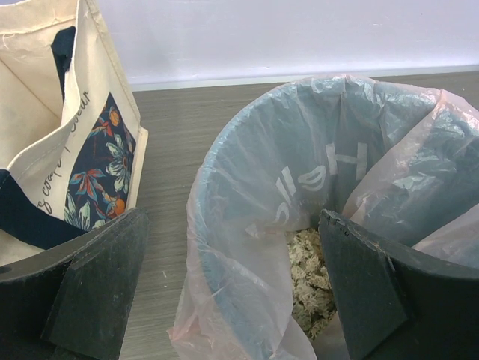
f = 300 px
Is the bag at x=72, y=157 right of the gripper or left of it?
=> left
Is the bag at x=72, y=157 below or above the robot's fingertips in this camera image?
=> above
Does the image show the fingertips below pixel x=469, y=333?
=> no
